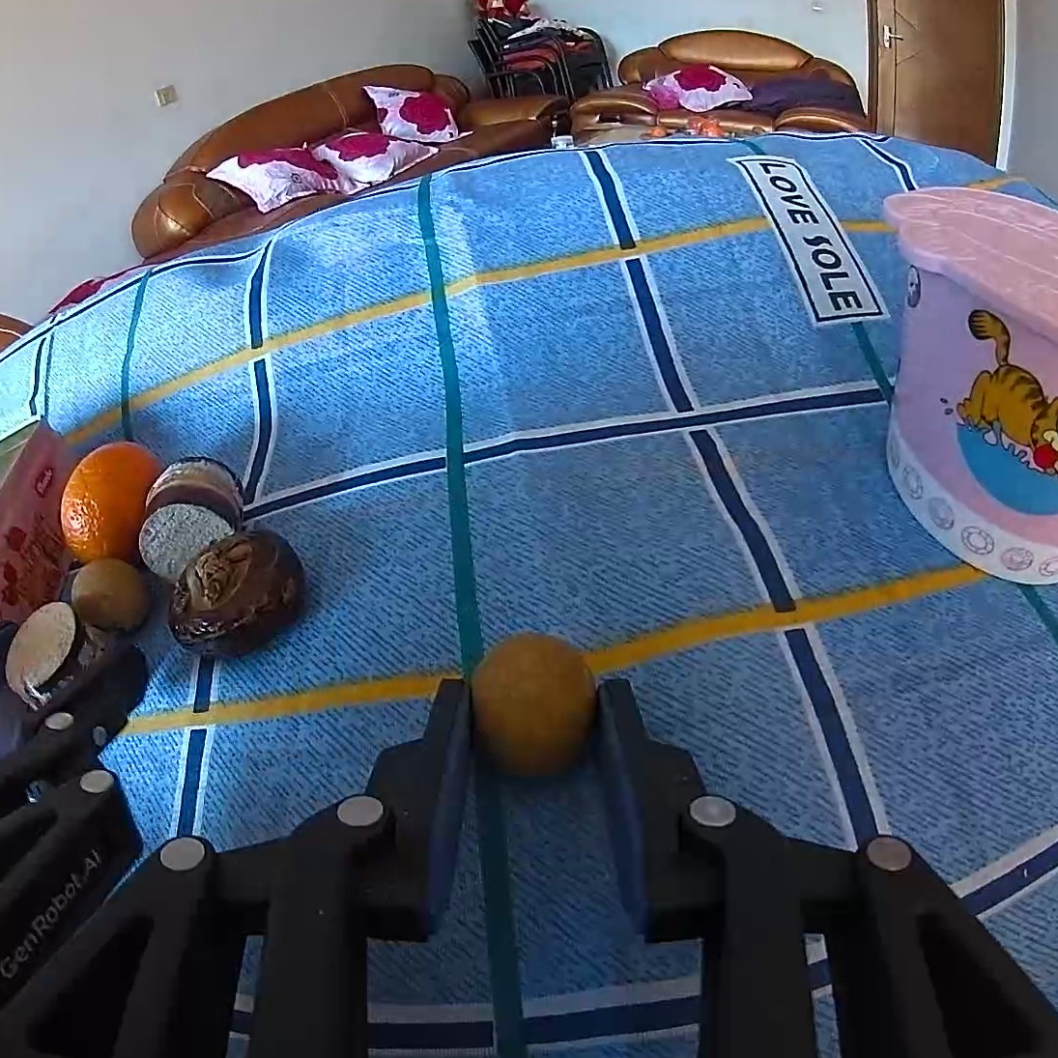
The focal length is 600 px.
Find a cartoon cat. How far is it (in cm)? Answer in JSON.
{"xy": [1007, 399], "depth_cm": 9.8}
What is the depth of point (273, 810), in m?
0.120
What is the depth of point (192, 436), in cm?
22.4
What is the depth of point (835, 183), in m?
0.209
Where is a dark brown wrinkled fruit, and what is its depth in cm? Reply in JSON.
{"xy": [240, 591], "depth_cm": 14.2}
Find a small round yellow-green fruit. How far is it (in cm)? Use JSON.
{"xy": [534, 687], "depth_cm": 11.0}
